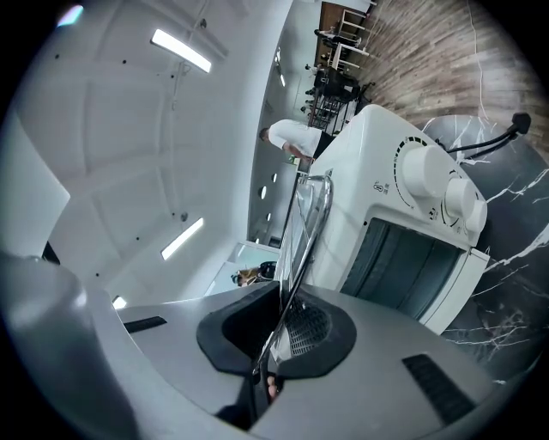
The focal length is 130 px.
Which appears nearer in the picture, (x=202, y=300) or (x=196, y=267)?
(x=202, y=300)

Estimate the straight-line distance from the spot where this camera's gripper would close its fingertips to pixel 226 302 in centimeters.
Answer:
4.7

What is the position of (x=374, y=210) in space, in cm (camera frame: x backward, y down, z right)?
(-7.5, -0.6, 6.2)

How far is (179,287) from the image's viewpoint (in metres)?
2.52

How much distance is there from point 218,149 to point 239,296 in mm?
3716

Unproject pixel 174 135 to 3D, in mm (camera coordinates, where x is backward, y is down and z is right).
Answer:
(-1888, -1686, -2109)

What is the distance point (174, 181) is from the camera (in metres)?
2.35

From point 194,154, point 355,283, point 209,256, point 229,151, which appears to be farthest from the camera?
point 209,256

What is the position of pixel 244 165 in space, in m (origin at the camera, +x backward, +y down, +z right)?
(-3.125, -1.396, -0.905)

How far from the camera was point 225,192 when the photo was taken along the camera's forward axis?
11.789ft

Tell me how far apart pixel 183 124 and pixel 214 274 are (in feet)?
11.64

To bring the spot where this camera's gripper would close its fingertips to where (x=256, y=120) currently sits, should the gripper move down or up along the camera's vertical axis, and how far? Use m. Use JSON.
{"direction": "up", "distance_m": 2.311}

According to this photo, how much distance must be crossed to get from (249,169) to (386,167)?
11.309ft

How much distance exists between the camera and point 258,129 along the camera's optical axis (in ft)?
8.76

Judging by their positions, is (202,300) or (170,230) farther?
(170,230)

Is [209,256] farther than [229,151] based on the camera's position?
Yes

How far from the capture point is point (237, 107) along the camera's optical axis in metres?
2.35

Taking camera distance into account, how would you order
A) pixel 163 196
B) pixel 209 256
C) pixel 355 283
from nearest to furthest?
pixel 355 283, pixel 163 196, pixel 209 256

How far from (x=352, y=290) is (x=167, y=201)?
347.2 cm

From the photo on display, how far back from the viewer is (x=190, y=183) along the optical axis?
2.77 metres

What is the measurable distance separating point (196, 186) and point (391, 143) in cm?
379.0

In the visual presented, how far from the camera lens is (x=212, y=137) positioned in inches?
103.62

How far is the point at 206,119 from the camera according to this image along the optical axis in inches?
89.56

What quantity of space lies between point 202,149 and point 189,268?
302.8 cm

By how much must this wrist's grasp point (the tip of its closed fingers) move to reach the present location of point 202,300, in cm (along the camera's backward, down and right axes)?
(4.0, -0.3, -4.1)

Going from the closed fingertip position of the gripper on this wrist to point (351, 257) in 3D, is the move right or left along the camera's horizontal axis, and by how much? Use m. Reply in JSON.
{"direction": "right", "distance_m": 0.057}

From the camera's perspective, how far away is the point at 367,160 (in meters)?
0.07
